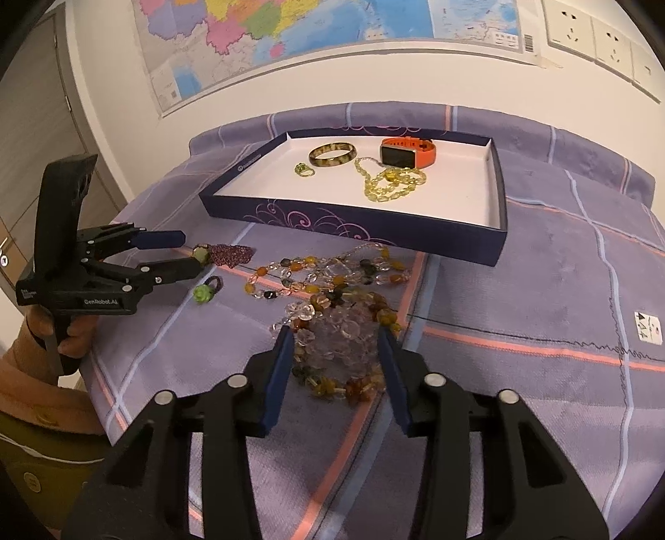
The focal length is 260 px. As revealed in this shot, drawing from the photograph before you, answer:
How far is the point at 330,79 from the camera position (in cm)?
35.6

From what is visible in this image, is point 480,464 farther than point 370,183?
No

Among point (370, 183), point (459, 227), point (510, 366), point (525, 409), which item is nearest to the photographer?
point (525, 409)

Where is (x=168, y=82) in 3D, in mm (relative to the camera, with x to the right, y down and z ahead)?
(-474, -529, 464)

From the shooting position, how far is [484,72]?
24.1 centimetres

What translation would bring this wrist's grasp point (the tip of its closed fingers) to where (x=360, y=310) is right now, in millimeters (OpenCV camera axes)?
(14, -12, 17)

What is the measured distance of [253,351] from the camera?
0.14 meters

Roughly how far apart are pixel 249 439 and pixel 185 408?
60mm

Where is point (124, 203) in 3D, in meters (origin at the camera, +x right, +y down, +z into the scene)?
(-1.228, -0.376, 1.079)

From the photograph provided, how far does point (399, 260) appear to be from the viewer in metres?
0.17

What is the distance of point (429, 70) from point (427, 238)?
314 millimetres

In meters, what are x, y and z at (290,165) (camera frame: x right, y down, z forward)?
(-0.060, -0.139, 0.322)

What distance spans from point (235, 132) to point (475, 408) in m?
0.62

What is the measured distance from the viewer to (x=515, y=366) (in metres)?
0.10

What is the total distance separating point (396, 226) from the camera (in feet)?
0.55

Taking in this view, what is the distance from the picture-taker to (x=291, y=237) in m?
0.21

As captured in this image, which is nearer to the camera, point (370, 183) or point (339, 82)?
point (370, 183)

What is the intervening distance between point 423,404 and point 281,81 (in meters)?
0.53

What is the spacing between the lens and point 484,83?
0.831ft

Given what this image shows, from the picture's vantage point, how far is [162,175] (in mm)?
812

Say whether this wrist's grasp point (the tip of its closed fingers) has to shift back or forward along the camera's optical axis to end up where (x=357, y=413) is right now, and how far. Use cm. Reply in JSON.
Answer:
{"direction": "back", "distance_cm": 1.9}

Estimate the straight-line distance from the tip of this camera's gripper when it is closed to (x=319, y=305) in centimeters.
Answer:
3.1

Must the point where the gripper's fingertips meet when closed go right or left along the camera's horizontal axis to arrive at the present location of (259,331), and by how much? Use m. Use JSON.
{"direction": "left", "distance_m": 0.049}

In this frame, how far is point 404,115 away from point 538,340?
360 millimetres

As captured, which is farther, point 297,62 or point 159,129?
point 159,129

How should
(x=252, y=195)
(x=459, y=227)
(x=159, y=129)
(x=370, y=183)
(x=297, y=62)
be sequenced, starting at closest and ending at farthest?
(x=459, y=227), (x=370, y=183), (x=252, y=195), (x=297, y=62), (x=159, y=129)

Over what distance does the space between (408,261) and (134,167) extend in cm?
134.2
